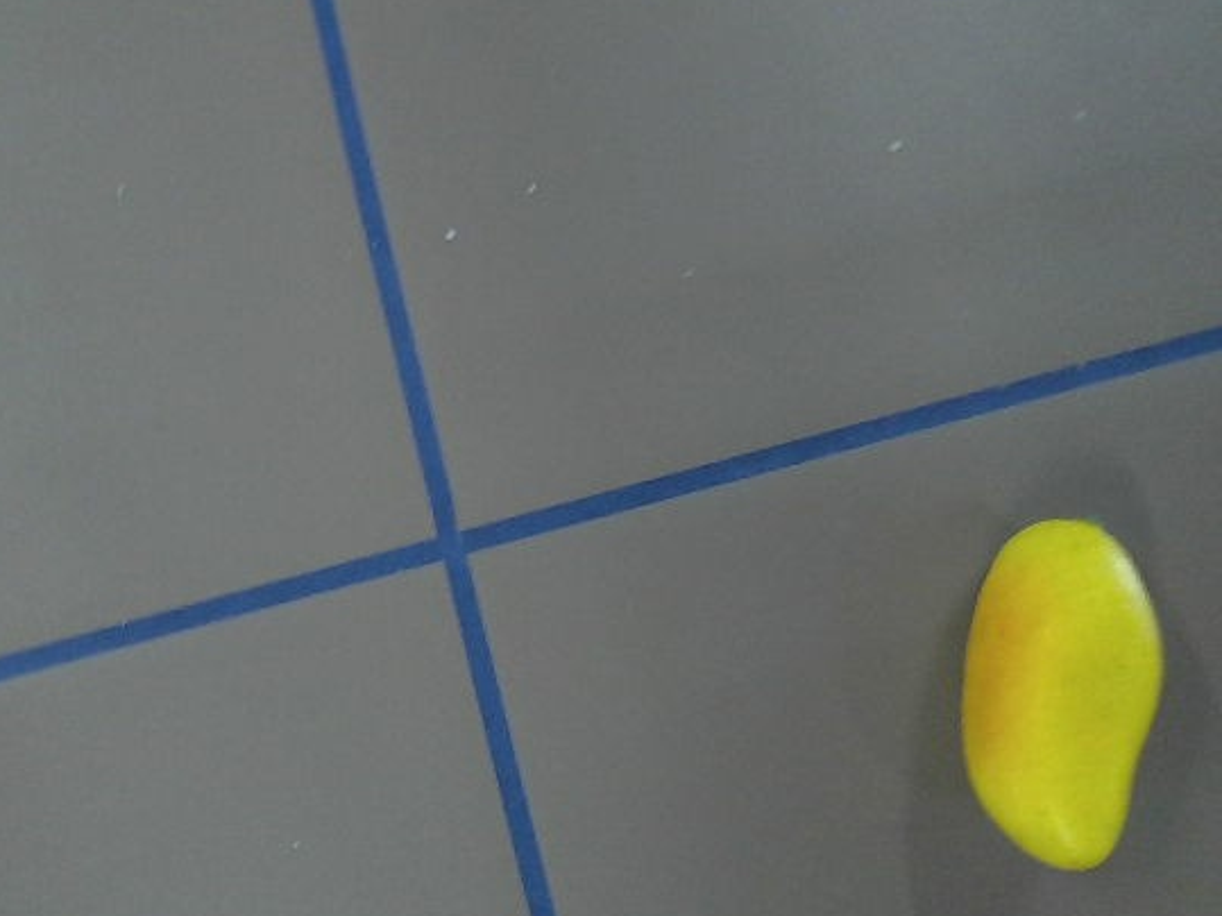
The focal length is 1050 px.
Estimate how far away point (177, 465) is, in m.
0.44
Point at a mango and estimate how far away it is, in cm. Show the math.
Pixel: (1064, 654)
Opposite edges: (1027, 850), (1092, 525)
Apparent span = √((1092 - 1027)² + (850 - 525)²) = 331 px
Physical span ≈ 11.9 cm
Distance = focal length · physical span / apparent span = 1050 · 11.9 / 331 = 37.7 cm
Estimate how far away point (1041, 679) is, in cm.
37.3
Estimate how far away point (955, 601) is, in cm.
42.1
